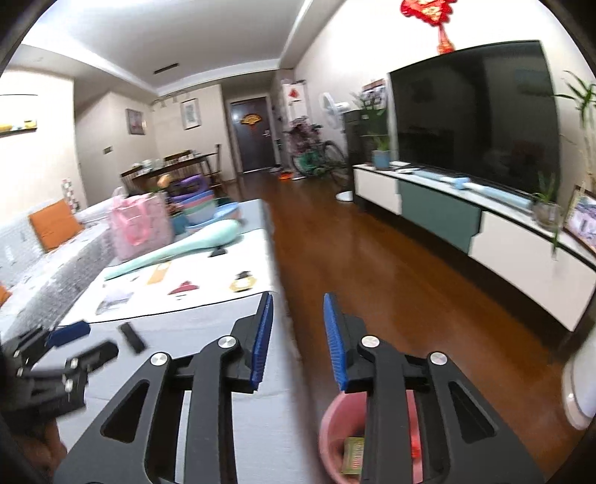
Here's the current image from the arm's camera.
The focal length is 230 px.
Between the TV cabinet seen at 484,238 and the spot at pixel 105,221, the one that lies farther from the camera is the spot at pixel 105,221.
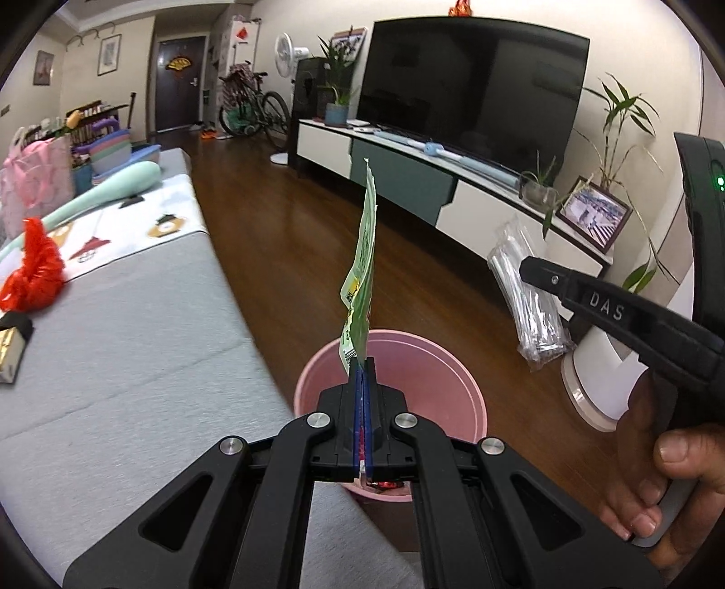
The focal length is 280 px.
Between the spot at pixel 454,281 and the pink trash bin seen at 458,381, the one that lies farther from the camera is the spot at pixel 454,281.
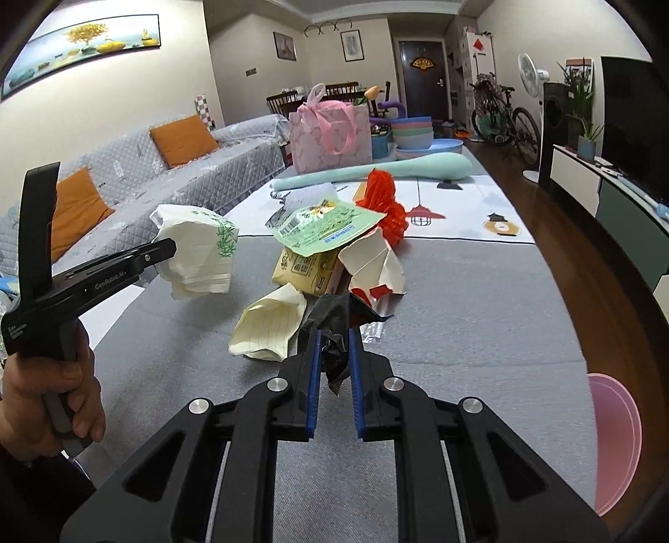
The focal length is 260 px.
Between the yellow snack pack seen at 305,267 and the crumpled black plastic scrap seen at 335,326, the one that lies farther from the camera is the yellow snack pack.
